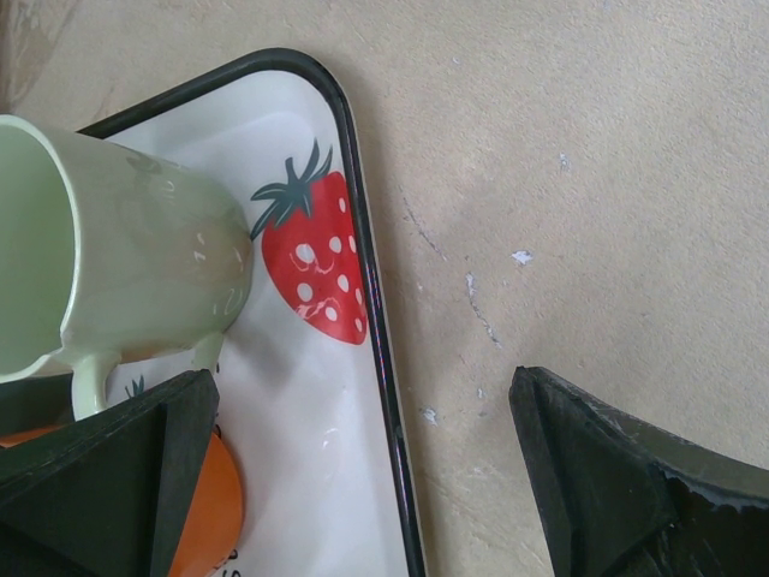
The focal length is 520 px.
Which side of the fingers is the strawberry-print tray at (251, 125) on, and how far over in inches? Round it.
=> Left by 2 inches
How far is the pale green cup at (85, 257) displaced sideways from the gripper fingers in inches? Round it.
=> Left by 3 inches
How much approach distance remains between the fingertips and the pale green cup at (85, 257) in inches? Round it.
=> 1 inch
